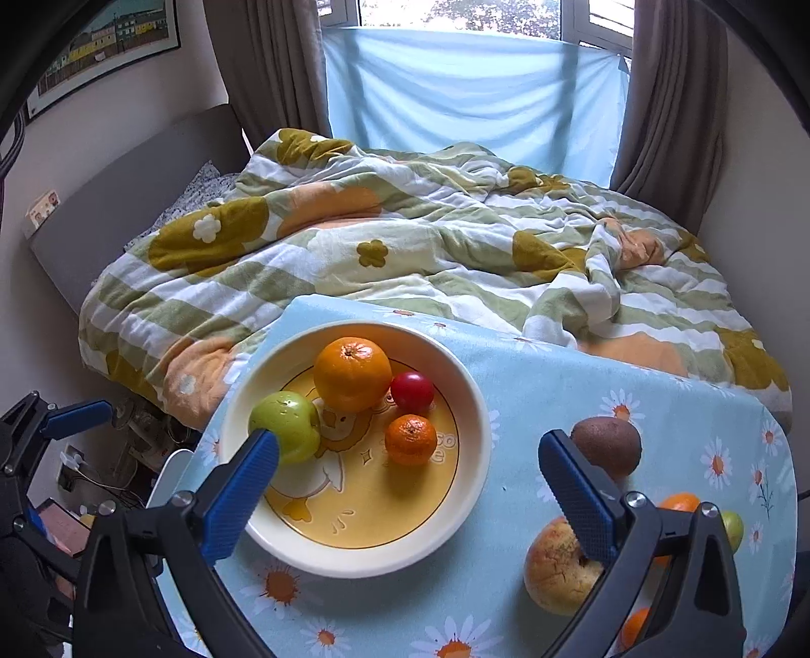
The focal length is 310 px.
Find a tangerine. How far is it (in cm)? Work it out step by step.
Position in the image: (353, 368)
Opposite edges: (319, 394), (385, 353)
Span in pixels = sqrt((385 - 319)^2 + (394 - 353)^2) = 78 px
Real span ≈ 5.8 cm
Depth = focal length * real span / span in pixels = 310 * 5.8 / 78 = 23.1 cm
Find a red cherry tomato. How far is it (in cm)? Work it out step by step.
Position in the image: (411, 389)
Opposite edges: (391, 392), (434, 392)
Span in pixels = 434 - 391 = 43 px
Real span ≈ 3.2 cm
Depth = focal length * real span / span in pixels = 310 * 3.2 / 43 = 23.1 cm
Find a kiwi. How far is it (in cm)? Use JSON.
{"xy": [608, 442], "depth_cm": 18.6}
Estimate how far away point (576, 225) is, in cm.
71.0
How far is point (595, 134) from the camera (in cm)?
94.1
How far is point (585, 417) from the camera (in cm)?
23.3
